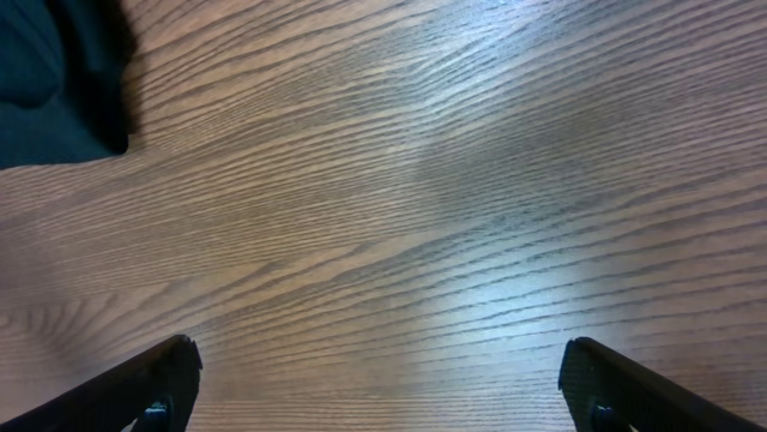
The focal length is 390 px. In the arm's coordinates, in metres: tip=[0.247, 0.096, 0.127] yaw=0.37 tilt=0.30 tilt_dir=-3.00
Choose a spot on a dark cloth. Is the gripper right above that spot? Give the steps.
Dark cloth: pixel (65, 42)
Where the gripper would land: (451, 194)
Error right in the image ≈ -0.253 m
Error up in the image ≈ 0.080 m
Image right, in the arm's axes = (cos(yaw), sin(yaw)) = (cos(0.37), sin(0.37)) = (0.932, 0.362)
Image up, in the arm's axes = (-sin(yaw), cos(yaw)) = (-0.362, 0.932)
Move = error right × image right + error up × image up = -0.253 × (0.932, 0.362) + 0.080 × (-0.362, 0.932) = (-0.265, -0.017) m
Target = tip + move = (0.247, 0.096) + (-0.265, -0.017) = (-0.018, 0.079) m
Length of the move = √((-0.265)² + (-0.017)²) = 0.266 m
Lined up (within 0.02 m)? 0.266 ≥ 0.02, so no
